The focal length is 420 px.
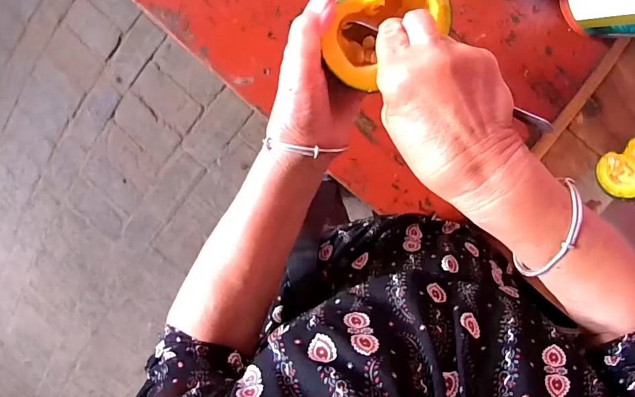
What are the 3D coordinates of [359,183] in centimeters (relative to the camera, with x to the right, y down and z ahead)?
(4.5, -1.7, 45.1)

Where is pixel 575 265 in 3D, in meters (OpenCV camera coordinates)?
(0.157, 0.045, 0.222)

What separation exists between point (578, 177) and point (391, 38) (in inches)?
15.44

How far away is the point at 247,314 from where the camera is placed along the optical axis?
1.020 ft

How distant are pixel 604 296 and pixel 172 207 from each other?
126.1cm

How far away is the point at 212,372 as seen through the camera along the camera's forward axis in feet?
0.891

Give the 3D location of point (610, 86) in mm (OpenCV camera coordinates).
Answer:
(378, -140, 431)

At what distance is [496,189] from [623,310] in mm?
134

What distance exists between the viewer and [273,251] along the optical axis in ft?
1.017

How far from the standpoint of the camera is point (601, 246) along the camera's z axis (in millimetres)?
219

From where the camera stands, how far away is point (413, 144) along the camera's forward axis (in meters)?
0.216

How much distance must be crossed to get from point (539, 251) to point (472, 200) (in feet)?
0.186

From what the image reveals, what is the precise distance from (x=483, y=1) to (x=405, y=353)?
0.368 m

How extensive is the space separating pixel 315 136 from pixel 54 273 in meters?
1.498

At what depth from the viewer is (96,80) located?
1157 mm

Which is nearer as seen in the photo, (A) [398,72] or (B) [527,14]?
(A) [398,72]

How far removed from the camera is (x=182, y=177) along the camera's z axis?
126.3 cm

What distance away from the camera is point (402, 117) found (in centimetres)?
21.2

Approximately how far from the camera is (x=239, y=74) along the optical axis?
412 mm
